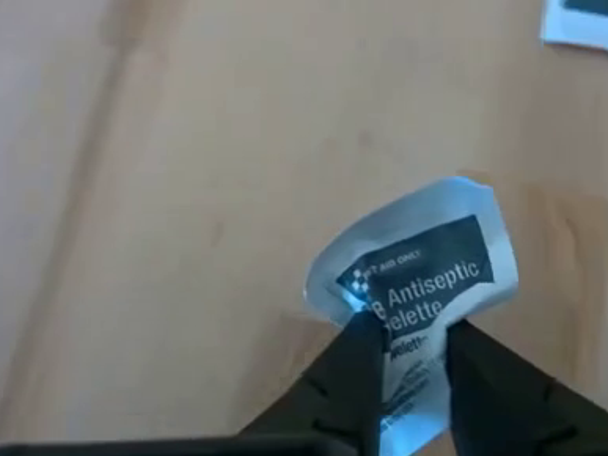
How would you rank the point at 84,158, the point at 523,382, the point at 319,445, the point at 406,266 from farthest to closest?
the point at 84,158
the point at 406,266
the point at 523,382
the point at 319,445

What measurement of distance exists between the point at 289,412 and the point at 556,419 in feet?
0.112

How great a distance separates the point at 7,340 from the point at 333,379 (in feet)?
0.336

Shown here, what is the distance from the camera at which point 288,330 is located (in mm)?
130

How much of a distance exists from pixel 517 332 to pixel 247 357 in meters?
0.068

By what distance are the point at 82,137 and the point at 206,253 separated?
50 millimetres

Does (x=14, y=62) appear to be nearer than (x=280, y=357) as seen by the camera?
No

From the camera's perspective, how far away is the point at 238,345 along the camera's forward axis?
13.1 centimetres

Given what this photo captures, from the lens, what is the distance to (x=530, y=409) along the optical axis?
0.204 ft

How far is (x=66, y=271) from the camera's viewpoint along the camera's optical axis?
14.2 centimetres

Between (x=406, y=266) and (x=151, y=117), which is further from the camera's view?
(x=151, y=117)

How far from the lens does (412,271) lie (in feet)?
0.340

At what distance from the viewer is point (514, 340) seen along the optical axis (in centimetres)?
12.1

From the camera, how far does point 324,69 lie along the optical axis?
147mm

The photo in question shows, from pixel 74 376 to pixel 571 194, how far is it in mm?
137

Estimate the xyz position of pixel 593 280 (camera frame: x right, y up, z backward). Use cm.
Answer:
(7.5, -1.3, -12.2)

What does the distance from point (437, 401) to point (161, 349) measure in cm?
7.2

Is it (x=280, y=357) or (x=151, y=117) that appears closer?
(x=280, y=357)

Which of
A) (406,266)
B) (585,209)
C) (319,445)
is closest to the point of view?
(319,445)

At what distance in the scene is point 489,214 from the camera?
10.4 cm

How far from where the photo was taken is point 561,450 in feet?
0.170

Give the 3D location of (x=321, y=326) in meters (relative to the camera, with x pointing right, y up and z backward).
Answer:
(0.005, -0.025, -0.129)

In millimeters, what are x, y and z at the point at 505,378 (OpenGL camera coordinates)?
(30, -22, -72)
